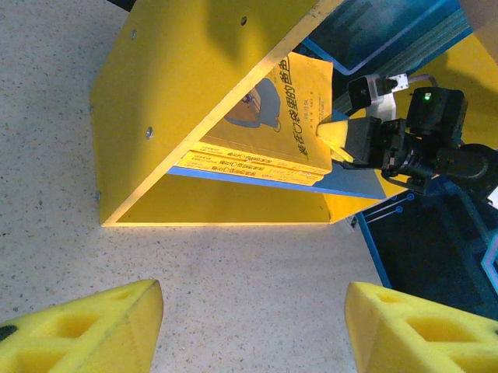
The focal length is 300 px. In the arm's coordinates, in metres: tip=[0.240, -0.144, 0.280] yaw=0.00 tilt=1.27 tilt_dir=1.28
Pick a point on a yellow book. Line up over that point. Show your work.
Yellow book: pixel (198, 161)
Spot straight below the gripper: below the picture
Gap right in the picture ≈ 0.032 m
Gap up in the picture ≈ 0.154 m
Picture right, in the arm's axes = (cos(yaw), sin(yaw)) = (cos(0.00), sin(0.00)) = (1.000, 0.000)
Picture up, in the arm's axes = (-sin(yaw), cos(yaw)) = (0.000, 1.000)
Move = gap right · picture right + gap up · picture up = 0.032 · (1.000, 0.000) + 0.154 · (0.000, 1.000) = (0.032, 0.154) m
New position = tip + move = (0.240, -0.144) + (0.032, 0.154) = (0.272, 0.010) m
Length of the move = √(0.032² + 0.154²) = 0.157 m
Lined up to begin with (within 0.02 m)? 0.157 ≥ 0.02, so no
